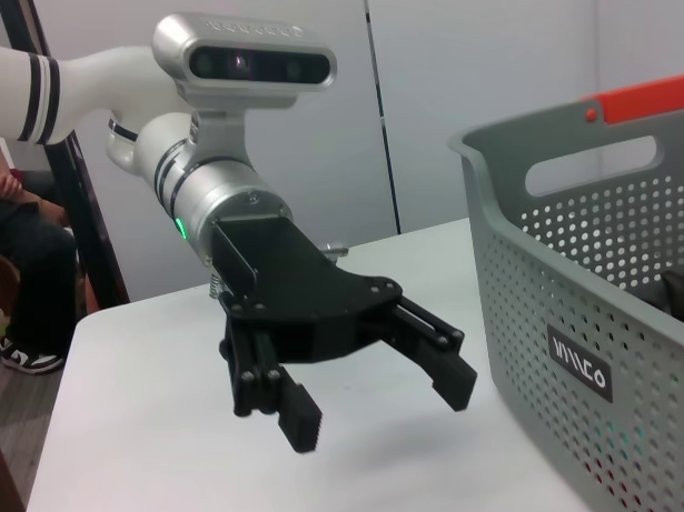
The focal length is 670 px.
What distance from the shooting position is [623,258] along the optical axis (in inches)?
21.32

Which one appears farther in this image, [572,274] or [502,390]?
[502,390]

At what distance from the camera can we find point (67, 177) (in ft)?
3.805

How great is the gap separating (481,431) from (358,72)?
0.545 m

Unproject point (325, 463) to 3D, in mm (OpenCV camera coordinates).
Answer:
(-12, 145, 471)

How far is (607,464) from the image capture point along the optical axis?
34.8 centimetres

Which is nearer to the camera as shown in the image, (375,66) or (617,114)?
(617,114)

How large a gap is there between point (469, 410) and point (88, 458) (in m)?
0.296

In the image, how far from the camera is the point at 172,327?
2.347 ft

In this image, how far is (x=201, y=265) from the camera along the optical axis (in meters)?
0.911

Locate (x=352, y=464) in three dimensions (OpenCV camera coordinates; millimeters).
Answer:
(7, 144, 465)

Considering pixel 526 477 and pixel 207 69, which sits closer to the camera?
pixel 207 69

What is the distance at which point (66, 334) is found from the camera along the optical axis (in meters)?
2.294

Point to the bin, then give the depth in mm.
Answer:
[559, 264], 335 mm

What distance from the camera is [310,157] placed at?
35.69 inches

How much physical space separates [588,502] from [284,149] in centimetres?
62.3

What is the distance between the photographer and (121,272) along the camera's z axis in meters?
0.893

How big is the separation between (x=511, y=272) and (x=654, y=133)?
198 millimetres
